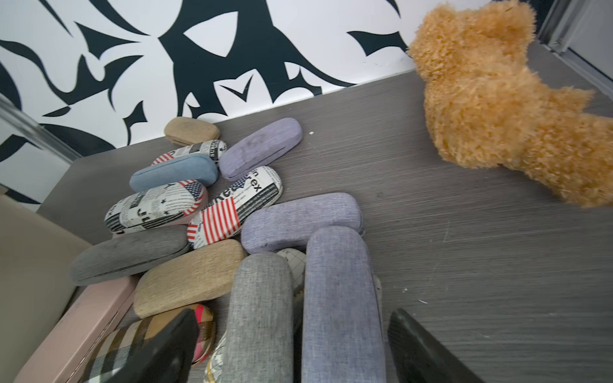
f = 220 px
Quick one: depth of the lilac fabric case at column 341, row 301? [metres] Format: JSON
Answer: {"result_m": 0.184}
What's the z-distance of the spot at pixel column 344, row 308 from the camera? [metres] Format: JSON
Answer: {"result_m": 0.182}
the camera and the mid-grey fabric case at column 260, row 318 less than 0.09 m apart? Format: JSON
Answer: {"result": false}
i need the depth for the spot at pixel column 468, row 210
[metres] Format: JSON
Answer: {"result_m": 0.267}
the camera and the spot at pixel column 388, row 319 less than 0.4 m apart? Format: JSON
Answer: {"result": true}
How far is the spot at pixel column 39, row 158 from where the picture was taken? [metres] Format: JSON
Answer: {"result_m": 0.575}
